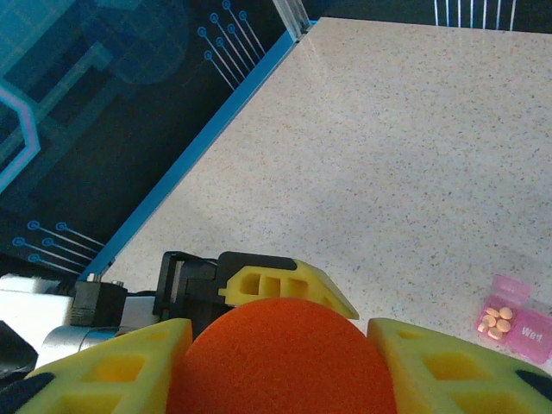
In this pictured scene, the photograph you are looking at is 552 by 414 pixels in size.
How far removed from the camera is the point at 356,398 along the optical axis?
6.8 centimetres

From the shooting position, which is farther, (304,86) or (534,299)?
(304,86)

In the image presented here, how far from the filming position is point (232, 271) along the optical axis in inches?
6.49

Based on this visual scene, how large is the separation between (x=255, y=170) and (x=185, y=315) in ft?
1.399

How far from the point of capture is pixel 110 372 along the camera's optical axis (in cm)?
7.1

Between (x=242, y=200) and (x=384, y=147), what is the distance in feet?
0.770

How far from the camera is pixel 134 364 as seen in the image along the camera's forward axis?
7.0 cm

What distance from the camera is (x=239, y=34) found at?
2.278 feet

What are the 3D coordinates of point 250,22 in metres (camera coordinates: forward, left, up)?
(0.701, 0.056, 0.392)

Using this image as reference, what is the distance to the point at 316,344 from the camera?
0.243 ft

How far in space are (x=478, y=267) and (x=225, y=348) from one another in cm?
36.0

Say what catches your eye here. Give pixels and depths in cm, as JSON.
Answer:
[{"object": "pink pill case", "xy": [515, 322], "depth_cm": 30.2}]

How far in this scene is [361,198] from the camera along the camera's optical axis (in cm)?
45.7

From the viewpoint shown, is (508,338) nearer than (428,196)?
Yes

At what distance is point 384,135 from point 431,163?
3.34 inches

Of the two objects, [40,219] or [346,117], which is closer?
[346,117]

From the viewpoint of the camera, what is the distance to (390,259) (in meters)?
0.401

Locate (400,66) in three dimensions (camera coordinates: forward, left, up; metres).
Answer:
(0.539, -0.198, 0.231)
